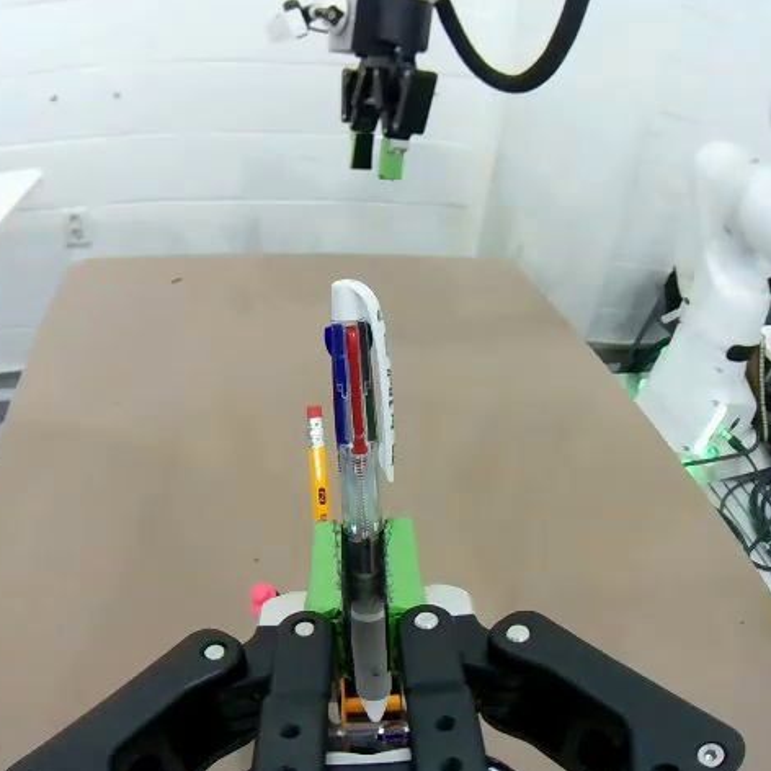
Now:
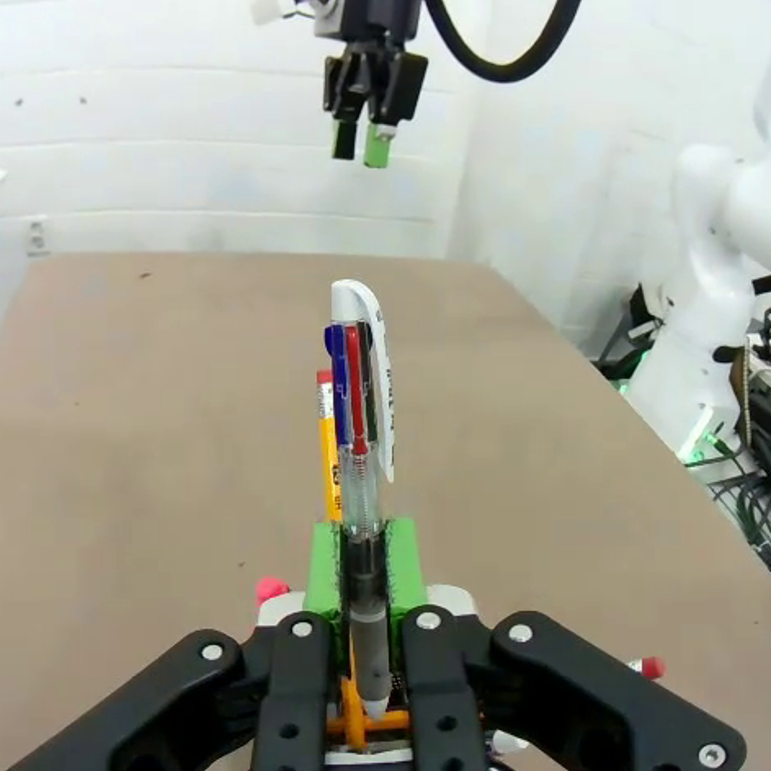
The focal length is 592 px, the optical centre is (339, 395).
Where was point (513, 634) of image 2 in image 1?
on the gripper
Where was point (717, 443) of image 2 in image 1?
[732, 439]
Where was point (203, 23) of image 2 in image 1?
[231, 17]
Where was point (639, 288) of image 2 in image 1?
[673, 272]
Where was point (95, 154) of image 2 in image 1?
[130, 147]
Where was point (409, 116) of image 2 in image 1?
[420, 131]
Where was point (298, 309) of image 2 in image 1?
[321, 311]
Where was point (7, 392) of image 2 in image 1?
[48, 397]
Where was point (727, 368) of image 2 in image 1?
[742, 366]
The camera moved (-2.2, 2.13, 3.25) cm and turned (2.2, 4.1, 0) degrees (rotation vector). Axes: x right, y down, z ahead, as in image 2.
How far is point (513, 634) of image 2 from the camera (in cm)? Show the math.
Same point in image 1: it moves with the camera, so can't triangulate
Depth by eye ≈ 9.6 cm
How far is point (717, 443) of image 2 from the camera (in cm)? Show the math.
Same point in image 1: (732, 439)
Lens distortion: too large to triangulate
Depth by eye ≈ 66.0 cm
